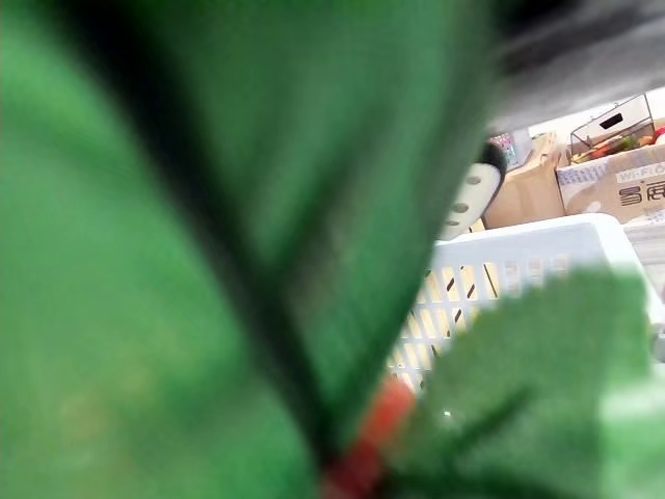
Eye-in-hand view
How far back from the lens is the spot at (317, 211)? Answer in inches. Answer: 2.6 in.
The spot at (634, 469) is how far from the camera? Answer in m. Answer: 0.098 m.
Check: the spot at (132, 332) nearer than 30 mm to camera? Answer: No.
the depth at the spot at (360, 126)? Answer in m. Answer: 0.062 m.
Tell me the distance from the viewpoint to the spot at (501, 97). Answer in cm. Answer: 6.4 cm.
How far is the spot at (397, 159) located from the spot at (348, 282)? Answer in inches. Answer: 1.2 in.
